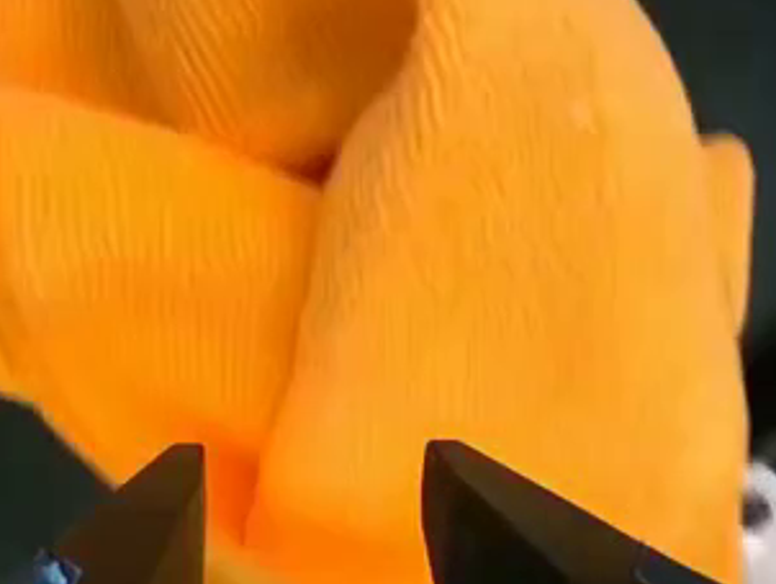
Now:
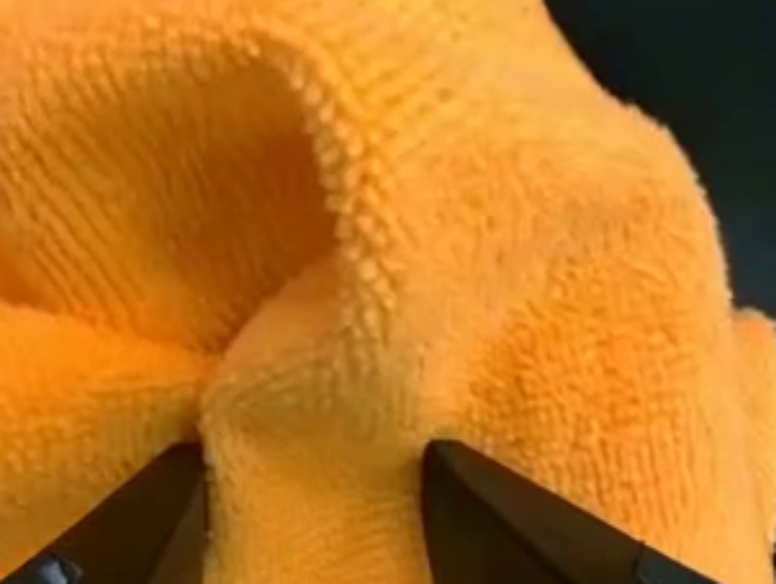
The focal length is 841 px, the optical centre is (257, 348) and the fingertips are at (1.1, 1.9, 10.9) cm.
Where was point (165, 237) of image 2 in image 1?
[278, 73]
